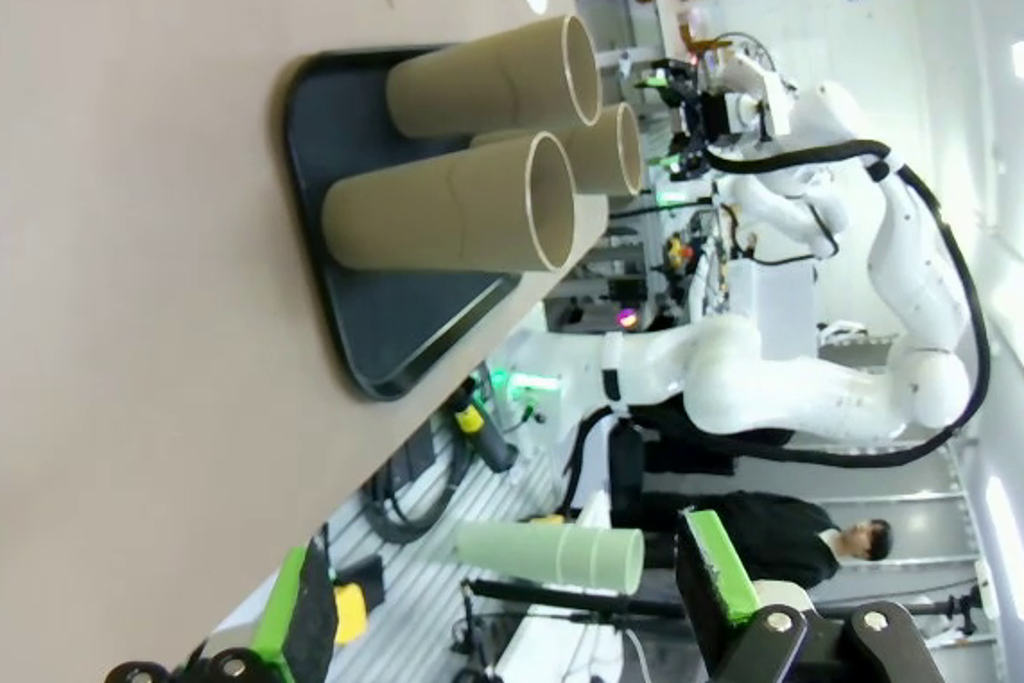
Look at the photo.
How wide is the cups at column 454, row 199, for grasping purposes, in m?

About 0.07 metres, judging by the image.

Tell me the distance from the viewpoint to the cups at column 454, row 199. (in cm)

It's 38 centimetres away.

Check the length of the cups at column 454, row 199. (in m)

I'd put the cups at column 454, row 199 at 0.17 metres.

